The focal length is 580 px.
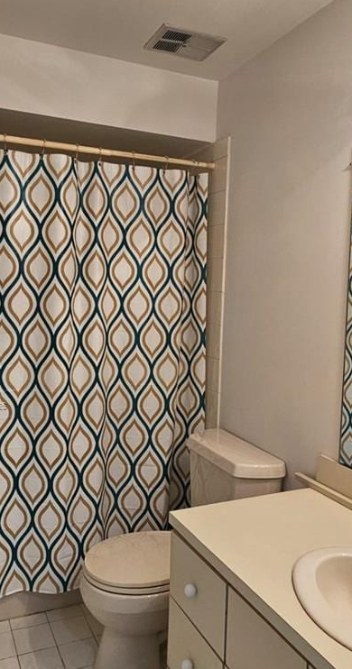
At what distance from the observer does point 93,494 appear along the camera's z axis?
237 centimetres

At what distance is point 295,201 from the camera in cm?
198

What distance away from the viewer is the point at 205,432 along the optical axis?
240 centimetres

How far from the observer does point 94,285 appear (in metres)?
2.34

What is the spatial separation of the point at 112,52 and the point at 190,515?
174cm

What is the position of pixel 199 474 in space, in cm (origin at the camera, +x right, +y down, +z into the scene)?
(9, 55, 220)

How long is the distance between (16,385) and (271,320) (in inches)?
39.4

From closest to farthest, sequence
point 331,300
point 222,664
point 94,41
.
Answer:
point 222,664 < point 331,300 < point 94,41

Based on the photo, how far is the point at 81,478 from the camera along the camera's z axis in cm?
235

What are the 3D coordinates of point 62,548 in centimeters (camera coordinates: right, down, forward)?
(-48, 91, 233)

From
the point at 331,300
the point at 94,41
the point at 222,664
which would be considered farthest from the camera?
the point at 94,41

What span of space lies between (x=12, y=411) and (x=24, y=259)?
59 cm

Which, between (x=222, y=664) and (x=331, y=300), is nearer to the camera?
(x=222, y=664)

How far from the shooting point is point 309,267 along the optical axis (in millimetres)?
1905

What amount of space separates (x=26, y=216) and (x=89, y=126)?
1.54 ft

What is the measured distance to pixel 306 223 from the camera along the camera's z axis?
6.31 feet

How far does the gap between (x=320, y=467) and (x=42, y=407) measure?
43.6 inches

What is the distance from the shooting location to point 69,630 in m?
2.22

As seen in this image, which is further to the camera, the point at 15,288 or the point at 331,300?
the point at 15,288

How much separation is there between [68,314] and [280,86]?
1107 millimetres

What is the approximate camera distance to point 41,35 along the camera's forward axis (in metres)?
2.16

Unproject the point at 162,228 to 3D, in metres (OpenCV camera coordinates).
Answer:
(-0.06, -0.43, 2.45)

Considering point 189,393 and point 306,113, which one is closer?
point 306,113
